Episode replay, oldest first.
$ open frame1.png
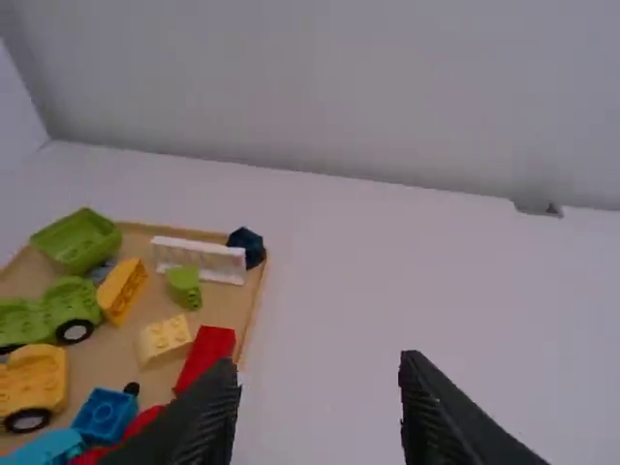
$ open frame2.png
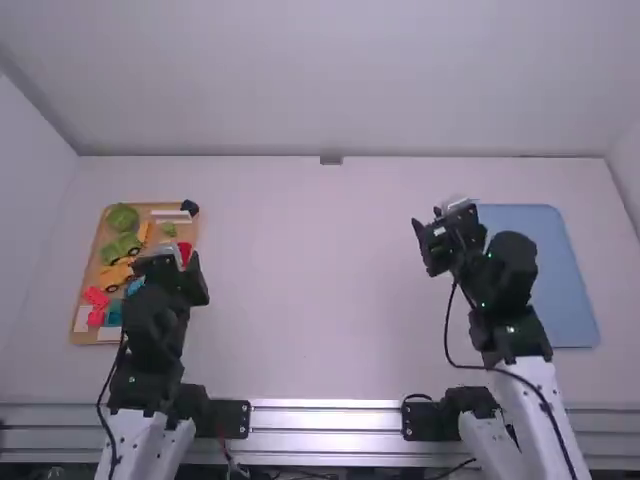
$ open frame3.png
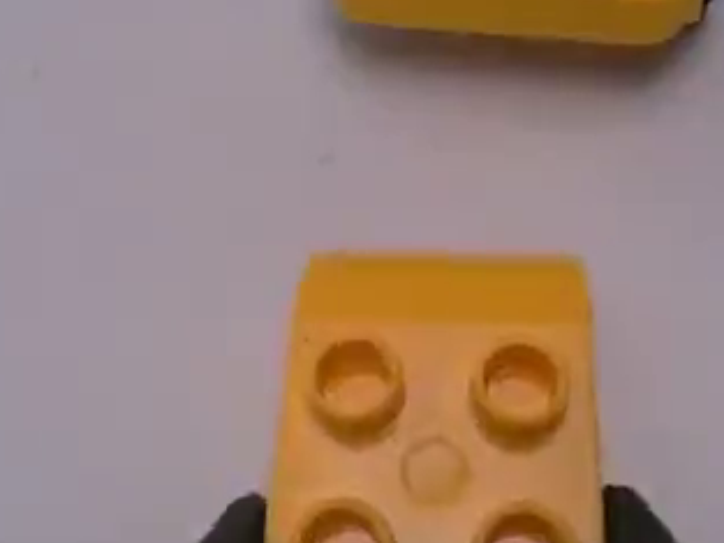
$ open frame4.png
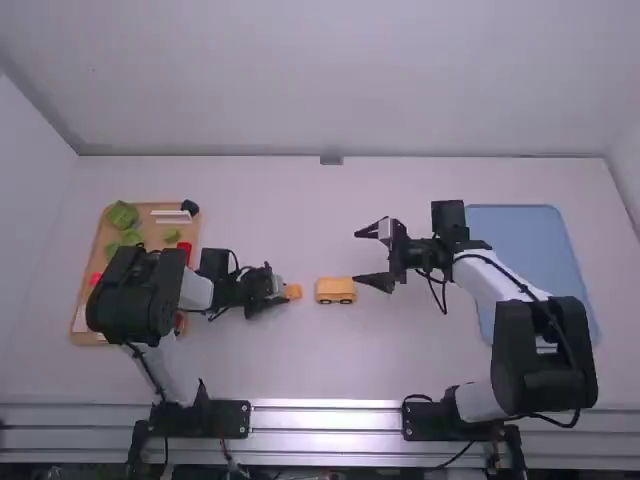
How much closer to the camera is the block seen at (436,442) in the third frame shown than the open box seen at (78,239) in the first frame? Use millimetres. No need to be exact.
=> 304 mm.
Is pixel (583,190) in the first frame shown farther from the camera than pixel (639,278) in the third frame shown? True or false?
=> True.
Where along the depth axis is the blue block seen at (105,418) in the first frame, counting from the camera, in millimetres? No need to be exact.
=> 275 mm.
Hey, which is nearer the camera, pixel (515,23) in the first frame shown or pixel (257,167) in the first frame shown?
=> Pixel (515,23) in the first frame shown.
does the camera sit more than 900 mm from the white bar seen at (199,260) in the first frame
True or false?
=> False.
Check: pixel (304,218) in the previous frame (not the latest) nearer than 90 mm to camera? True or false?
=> False.
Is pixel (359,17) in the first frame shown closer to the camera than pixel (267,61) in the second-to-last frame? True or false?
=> False.
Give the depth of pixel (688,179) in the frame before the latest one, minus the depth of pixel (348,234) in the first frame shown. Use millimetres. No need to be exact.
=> -356 mm.
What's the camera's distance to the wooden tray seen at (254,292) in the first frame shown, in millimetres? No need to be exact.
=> 399 mm.
